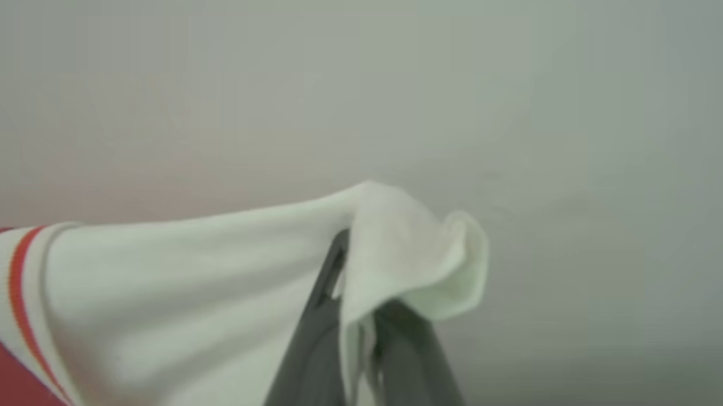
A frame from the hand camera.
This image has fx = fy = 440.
[request] How far from the camera would you say point 569,207 is? Reply in plain English.
[reply] Close to 28.2cm.
[request] If I drew a straight line from point 569,207 to point 223,107, how long would it be? Reply in plain English.
[reply] Around 22.4cm.
[request] Measure how much further back point 524,362 is relative to point 519,42. Reply in plain English.
[reply] Around 12.8cm, I think.
[request] Estimate how far from the lens point 223,107 is. Reply in plain English.
[reply] The depth is 24.7cm.
[request] What is the distance between the camera and point 111,35? Reply in plain English.
[reply] Its depth is about 22.7cm.
[request] What's the spatial distance between point 519,42 and point 18,19? Reply in plain English.
[reply] About 26.3cm apart.
[request] What's the camera's distance to point 207,74? Reply in plain English.
[reply] Looks like 23.8cm.
[request] what depth is point 18,19 at
Reply in plain English.
[reply] It's 22.2cm away.
